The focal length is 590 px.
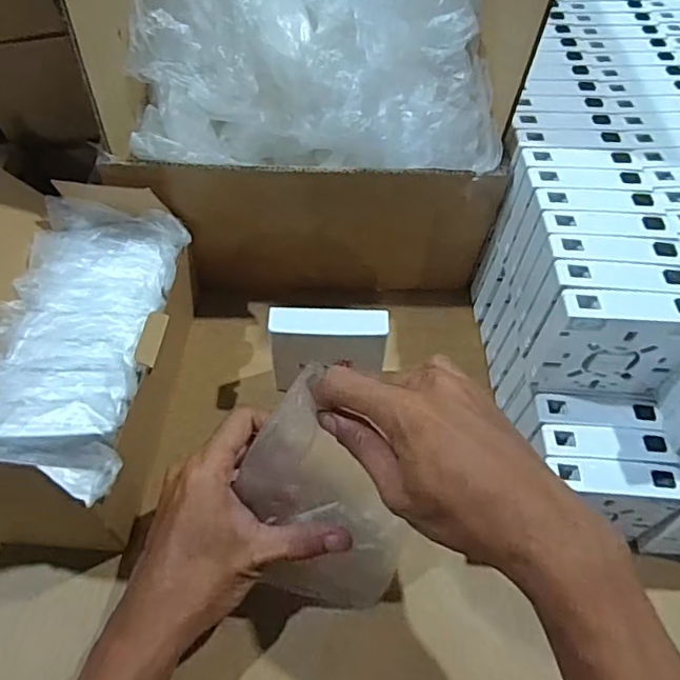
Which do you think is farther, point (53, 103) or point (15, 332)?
point (53, 103)

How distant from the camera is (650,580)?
0.439m

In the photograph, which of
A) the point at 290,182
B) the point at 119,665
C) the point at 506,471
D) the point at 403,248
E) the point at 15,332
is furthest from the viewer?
the point at 403,248

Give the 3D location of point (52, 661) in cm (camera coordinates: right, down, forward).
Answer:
(-17.4, 18.7, 40.0)

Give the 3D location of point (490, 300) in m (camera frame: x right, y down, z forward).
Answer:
(0.127, -0.038, 0.507)

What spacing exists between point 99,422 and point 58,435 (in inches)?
0.91

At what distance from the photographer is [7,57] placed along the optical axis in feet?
1.373

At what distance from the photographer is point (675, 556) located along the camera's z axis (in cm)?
45.6

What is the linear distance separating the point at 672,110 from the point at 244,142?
35.1 centimetres

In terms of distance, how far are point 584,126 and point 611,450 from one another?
234 millimetres

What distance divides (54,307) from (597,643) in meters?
0.361

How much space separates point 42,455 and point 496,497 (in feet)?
0.856

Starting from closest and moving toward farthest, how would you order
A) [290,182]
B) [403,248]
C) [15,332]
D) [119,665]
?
[119,665] < [15,332] < [290,182] < [403,248]

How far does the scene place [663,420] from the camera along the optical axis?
405 millimetres

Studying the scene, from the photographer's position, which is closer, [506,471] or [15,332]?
[506,471]

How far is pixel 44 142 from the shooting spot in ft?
1.511

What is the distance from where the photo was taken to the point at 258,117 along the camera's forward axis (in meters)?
0.448

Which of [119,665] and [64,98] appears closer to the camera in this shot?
[119,665]

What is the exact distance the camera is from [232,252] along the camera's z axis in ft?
1.614

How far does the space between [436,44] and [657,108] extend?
0.609ft

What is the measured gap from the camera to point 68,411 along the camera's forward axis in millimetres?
376

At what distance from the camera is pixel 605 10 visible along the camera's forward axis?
523 millimetres

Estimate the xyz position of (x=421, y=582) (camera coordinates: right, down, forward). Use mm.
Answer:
(55, 156, 437)
